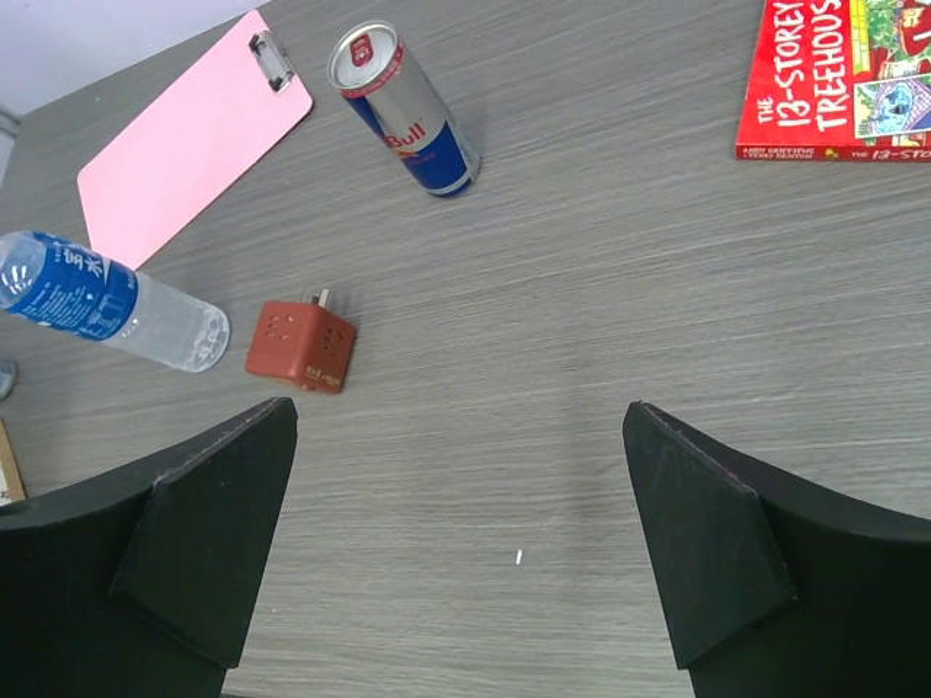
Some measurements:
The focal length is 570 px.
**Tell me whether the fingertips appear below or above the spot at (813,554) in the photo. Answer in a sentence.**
The fingertips appear above the spot at (813,554) in the photo.

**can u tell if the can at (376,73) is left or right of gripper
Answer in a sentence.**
In the photo, the can at (376,73) is found to the left of the gripper.

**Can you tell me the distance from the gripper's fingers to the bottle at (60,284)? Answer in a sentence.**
The straight-line distance between the gripper tips and the bottle at (60,284) is 366 mm.

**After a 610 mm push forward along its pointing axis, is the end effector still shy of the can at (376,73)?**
No.

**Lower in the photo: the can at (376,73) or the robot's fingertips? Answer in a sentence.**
In the photo, the robot's fingertips appear lower than the can at (376,73).

